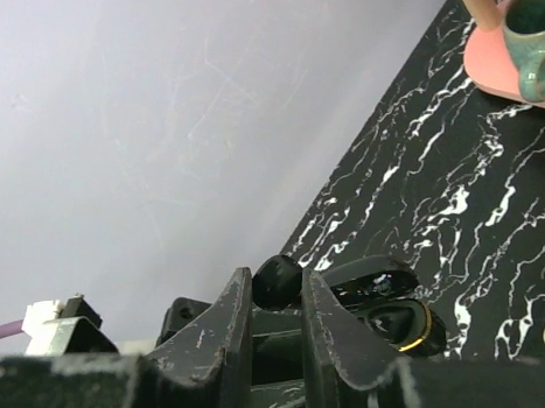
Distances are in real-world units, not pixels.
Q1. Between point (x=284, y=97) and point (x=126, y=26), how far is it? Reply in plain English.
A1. Around 24.5 cm, point to point.

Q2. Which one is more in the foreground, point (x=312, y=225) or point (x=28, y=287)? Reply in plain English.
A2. Point (x=28, y=287) is closest.

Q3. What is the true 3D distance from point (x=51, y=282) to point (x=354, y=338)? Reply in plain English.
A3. Approximately 62.2 cm.

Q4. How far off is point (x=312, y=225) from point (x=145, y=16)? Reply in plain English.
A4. Around 36.8 cm.

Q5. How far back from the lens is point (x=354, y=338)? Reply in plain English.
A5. 8.7 cm or so.

